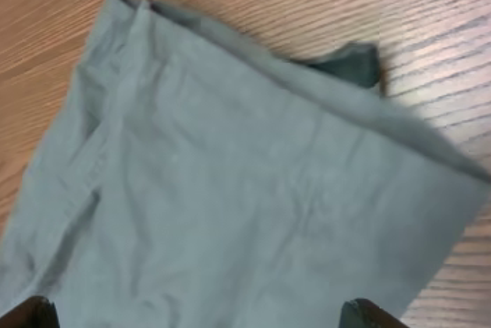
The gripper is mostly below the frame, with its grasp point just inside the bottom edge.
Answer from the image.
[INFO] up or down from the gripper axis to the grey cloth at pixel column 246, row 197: Down
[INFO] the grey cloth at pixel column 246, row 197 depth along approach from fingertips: 225 millimeters
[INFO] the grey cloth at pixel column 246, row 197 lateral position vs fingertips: Right 36 millimeters
